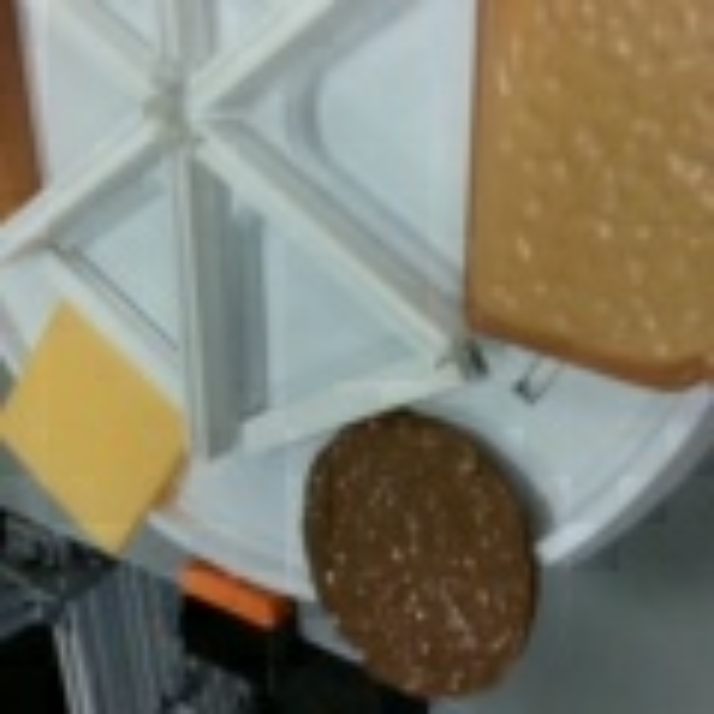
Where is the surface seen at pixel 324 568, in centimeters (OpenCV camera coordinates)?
(-1.7, 4.9, 24.3)

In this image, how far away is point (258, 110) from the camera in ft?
0.68

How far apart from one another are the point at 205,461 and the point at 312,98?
3.89 inches

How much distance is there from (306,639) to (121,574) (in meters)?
0.23

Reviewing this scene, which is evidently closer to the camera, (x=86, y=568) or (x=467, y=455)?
(x=467, y=455)

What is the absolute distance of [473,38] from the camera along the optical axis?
0.595 feet

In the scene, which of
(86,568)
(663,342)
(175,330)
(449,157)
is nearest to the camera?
(663,342)

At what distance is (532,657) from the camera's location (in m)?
0.34

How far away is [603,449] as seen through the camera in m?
0.19

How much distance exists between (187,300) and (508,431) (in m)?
0.09

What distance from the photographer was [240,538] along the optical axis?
276 mm

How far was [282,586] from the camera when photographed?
25.8cm

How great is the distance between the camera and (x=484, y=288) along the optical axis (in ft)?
0.60

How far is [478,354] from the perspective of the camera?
0.20 m

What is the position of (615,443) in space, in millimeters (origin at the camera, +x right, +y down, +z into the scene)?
(49, 12, 192)

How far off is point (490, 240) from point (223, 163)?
67mm

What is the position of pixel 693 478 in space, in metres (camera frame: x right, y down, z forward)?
(0.096, 0.030, 0.285)

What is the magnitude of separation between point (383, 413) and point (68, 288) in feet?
0.37

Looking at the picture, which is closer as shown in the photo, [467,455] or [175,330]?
[467,455]

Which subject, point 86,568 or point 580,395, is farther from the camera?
point 86,568

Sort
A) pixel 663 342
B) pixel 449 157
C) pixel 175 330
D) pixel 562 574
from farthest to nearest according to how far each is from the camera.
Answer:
pixel 562 574, pixel 175 330, pixel 449 157, pixel 663 342

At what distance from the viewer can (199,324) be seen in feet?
0.75

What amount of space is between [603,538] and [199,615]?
284mm
